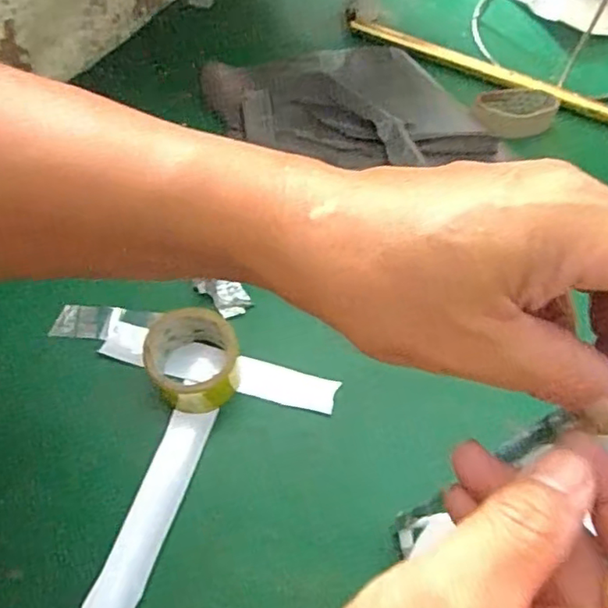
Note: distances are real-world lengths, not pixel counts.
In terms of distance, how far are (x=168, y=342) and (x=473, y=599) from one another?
50.5 cm

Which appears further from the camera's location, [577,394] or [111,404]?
[111,404]

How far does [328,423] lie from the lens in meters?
0.608

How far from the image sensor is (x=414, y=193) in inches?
7.25

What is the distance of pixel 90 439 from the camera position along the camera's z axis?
59.5cm

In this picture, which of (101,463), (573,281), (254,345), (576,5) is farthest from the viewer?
(576,5)

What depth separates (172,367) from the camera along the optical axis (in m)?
0.639

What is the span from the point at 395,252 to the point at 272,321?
48.7 cm

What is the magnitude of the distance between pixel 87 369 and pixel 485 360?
539mm

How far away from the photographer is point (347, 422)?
605mm

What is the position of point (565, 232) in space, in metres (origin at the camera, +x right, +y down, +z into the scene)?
(0.071, -0.019, 0.165)

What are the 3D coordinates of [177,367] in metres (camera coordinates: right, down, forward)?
(-0.140, 0.071, 0.640)

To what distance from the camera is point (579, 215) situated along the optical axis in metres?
0.166

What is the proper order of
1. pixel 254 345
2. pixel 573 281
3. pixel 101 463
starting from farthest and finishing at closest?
pixel 254 345 → pixel 101 463 → pixel 573 281

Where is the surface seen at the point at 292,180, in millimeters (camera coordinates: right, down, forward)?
(-4, -39, 188)

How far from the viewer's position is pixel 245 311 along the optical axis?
66.8cm

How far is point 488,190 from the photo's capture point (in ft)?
0.578

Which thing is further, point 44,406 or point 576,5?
point 576,5

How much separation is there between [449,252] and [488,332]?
0.027 m

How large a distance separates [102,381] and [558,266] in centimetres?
55.1

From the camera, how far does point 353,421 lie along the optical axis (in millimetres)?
603

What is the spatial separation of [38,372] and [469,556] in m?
0.571
